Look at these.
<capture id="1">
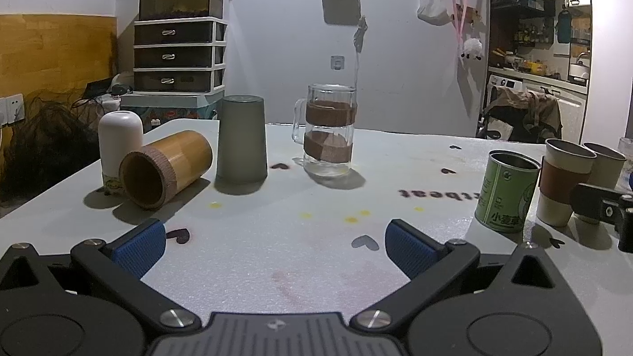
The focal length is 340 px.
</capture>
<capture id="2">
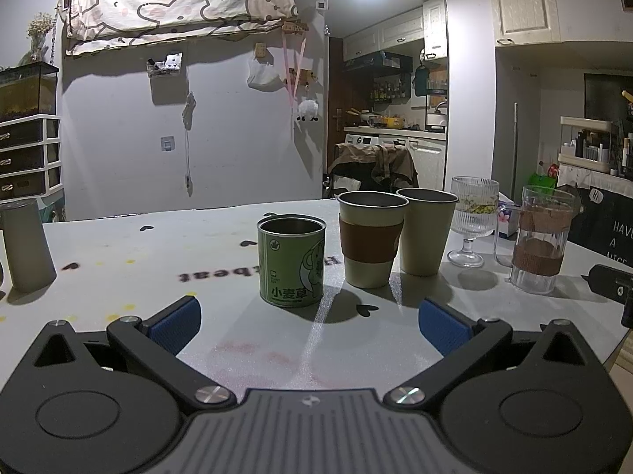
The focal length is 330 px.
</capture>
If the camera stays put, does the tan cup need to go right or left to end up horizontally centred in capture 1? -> right
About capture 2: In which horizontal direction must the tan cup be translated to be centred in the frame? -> left
